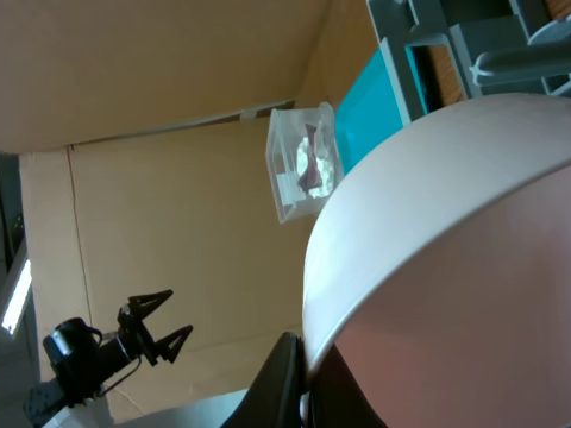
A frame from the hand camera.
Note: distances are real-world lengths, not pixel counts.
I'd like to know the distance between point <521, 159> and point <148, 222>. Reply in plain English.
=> They're about 1133 millimetres apart.
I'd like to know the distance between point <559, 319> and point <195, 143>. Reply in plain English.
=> They're about 1103 millimetres apart.
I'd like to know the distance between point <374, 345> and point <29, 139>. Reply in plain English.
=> They're about 1090 millimetres apart.
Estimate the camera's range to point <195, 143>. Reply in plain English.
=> Point <195, 143> sits about 1149 millimetres away.
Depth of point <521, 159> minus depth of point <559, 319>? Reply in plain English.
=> My estimate is -75 millimetres.
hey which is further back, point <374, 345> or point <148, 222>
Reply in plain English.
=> Point <148, 222>, by depth.
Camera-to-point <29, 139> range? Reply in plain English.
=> Looks like 974 millimetres.
